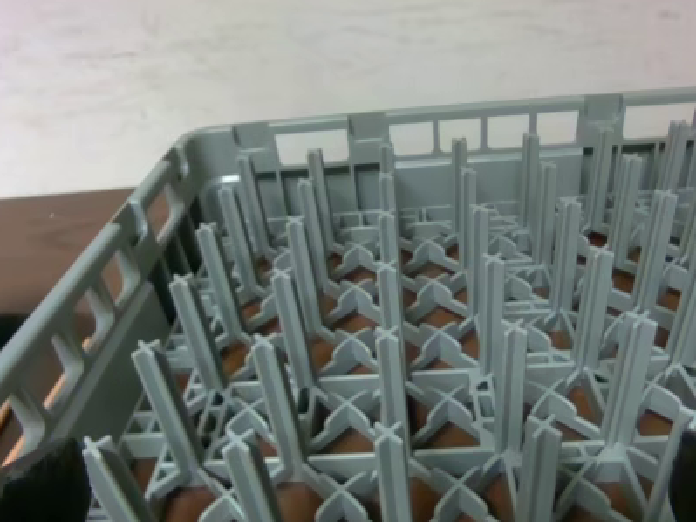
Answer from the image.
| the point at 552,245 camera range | 39 cm |
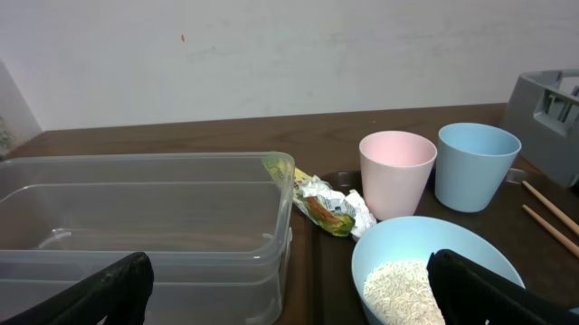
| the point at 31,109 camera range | 61 cm |
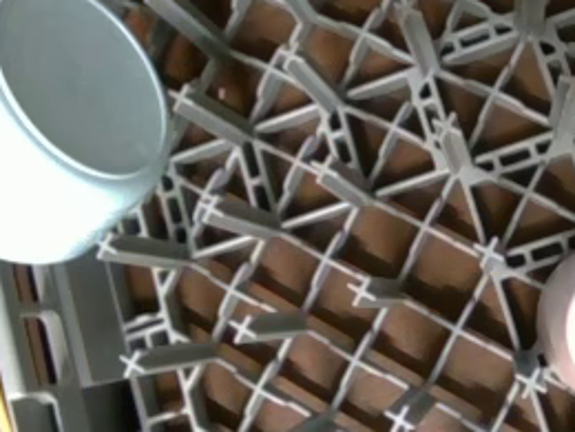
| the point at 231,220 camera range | 32 cm |
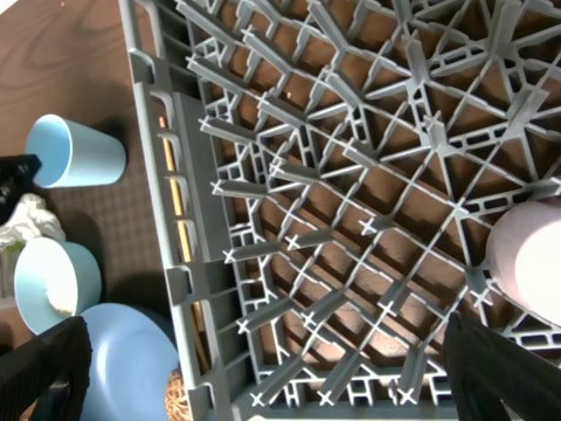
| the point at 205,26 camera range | 34 cm |
